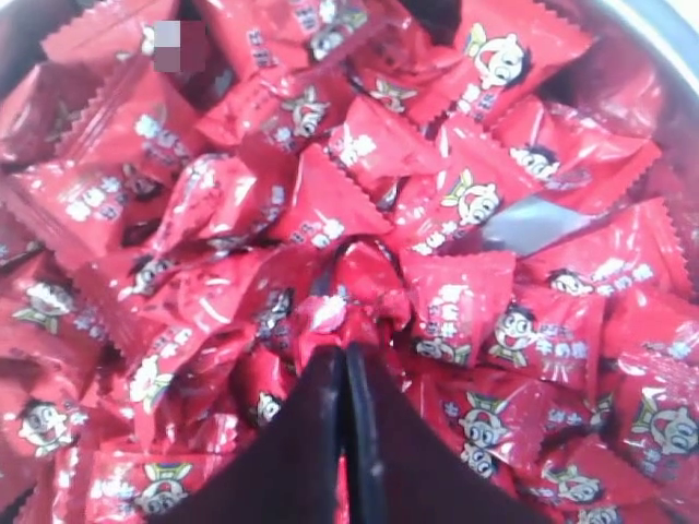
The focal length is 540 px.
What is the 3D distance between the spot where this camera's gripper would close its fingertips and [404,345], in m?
0.034

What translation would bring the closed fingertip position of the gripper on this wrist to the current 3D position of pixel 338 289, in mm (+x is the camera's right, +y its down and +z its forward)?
(-2, -19, 22)

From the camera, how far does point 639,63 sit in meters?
0.118

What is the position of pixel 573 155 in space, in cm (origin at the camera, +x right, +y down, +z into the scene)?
(5.6, -2.1, 13.4)

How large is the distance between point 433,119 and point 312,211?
39mm

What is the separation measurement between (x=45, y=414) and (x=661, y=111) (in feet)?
0.565

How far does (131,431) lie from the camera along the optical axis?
0.456 feet

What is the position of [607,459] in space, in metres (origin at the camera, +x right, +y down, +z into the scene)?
(0.069, 0.058, 0.144)

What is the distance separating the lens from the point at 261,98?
0.412ft

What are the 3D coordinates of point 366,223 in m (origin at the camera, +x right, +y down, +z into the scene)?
(0.005, -0.004, 0.137)

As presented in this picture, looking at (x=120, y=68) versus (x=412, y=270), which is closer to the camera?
(x=120, y=68)

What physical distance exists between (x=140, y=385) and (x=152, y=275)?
2.6 cm

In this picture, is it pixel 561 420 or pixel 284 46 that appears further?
pixel 561 420

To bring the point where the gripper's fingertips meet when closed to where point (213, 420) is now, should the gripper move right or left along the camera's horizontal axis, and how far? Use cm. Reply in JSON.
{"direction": "left", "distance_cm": 3.3}

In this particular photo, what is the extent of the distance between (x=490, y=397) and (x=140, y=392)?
0.294ft

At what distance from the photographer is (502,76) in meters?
0.127

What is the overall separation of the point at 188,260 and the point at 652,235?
0.118 metres

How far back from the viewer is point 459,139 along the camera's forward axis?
135 mm

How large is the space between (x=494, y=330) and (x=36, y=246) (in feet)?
0.403

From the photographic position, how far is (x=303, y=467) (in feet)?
0.232

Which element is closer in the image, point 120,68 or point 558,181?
point 120,68

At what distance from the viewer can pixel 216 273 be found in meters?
0.124

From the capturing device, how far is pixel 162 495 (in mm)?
132

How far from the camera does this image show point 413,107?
0.136 meters

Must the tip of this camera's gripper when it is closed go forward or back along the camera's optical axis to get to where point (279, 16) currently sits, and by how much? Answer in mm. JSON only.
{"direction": "back", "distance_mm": 18}
